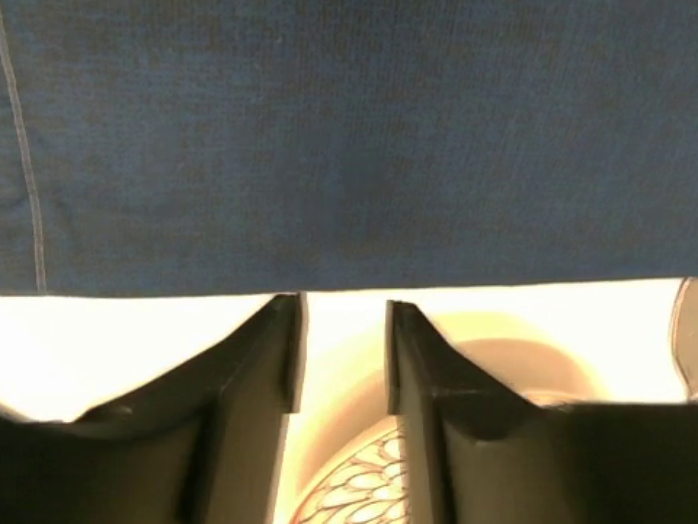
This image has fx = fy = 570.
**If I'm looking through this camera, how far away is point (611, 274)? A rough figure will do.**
11 in.

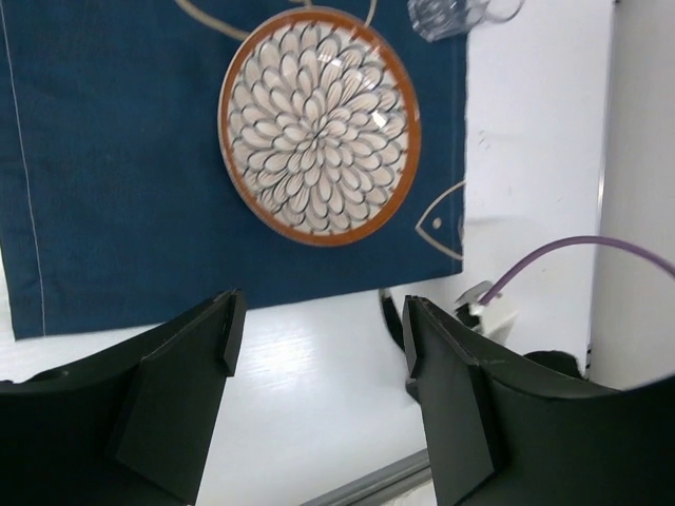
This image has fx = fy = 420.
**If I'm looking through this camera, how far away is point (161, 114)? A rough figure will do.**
13 in.

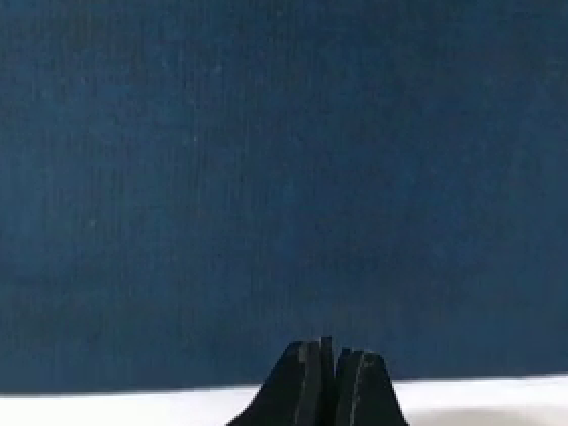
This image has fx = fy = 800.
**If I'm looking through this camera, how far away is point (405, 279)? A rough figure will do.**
10 in.

